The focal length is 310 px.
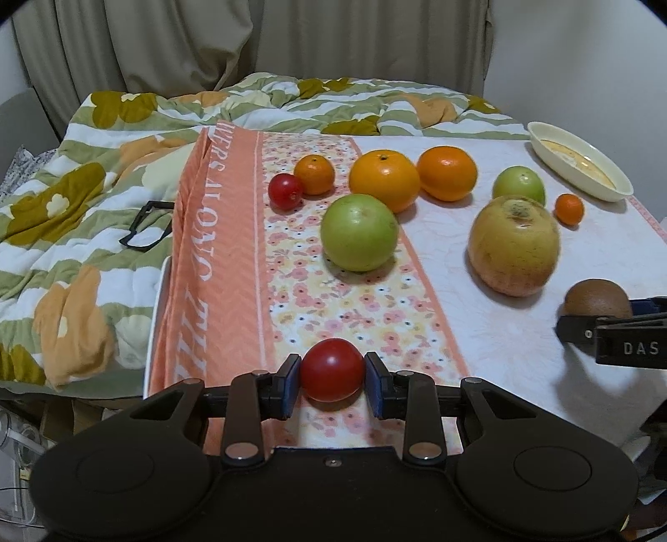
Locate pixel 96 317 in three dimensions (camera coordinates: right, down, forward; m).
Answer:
(-0.398, 0.044, 0.411)

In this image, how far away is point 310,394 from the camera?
0.142m

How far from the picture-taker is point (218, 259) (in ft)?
0.727

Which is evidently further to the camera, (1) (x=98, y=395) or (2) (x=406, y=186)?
(1) (x=98, y=395)

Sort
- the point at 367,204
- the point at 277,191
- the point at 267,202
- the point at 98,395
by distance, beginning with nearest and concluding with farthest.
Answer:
the point at 367,204 < the point at 277,191 < the point at 267,202 < the point at 98,395

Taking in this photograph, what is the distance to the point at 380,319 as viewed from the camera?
19.2cm

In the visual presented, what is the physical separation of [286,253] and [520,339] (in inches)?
6.97

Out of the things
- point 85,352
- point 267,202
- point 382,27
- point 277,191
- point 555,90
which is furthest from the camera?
point 382,27

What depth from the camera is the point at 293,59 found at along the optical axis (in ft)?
3.624

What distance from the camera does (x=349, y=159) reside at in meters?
0.315

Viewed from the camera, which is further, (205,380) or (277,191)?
(277,191)

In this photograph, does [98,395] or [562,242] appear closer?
[562,242]

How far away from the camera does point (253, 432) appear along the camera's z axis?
70mm

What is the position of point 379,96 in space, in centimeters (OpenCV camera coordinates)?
(15.7, -67.1, 92.4)

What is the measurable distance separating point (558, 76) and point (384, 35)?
30.70 inches

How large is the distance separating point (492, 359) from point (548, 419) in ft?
0.383

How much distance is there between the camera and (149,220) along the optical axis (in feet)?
1.828

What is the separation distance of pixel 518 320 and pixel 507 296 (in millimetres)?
21

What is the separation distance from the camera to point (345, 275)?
214mm

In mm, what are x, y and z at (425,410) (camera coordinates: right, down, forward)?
(26, 34, 81)

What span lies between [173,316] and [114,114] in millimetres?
971

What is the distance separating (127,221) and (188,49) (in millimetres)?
906

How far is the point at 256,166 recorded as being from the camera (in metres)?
0.304
